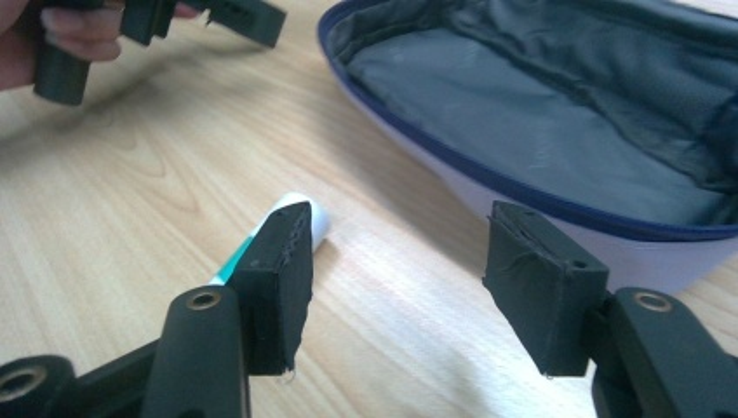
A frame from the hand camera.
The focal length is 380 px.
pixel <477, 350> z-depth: 0.137 m.
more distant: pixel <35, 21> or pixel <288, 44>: Pixel <288, 44>.
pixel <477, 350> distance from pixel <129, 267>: 0.159 m.
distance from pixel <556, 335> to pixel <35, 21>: 0.291 m.
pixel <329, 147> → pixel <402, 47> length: 0.093 m.
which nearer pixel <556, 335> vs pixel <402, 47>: Pixel <556, 335>.
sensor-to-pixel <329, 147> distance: 0.214 m.
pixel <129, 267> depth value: 0.177 m.
